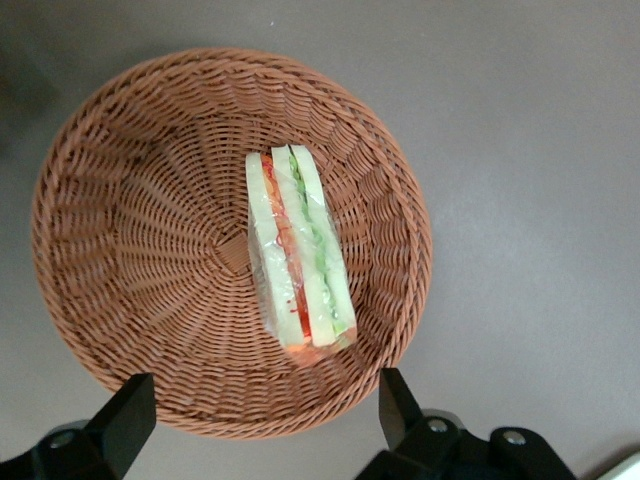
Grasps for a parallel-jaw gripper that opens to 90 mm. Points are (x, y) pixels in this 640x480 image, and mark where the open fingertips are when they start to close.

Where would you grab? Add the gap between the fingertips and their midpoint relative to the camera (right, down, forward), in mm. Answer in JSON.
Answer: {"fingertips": [[257, 304], [364, 271]], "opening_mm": 70, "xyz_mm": [-8, 26, 239]}

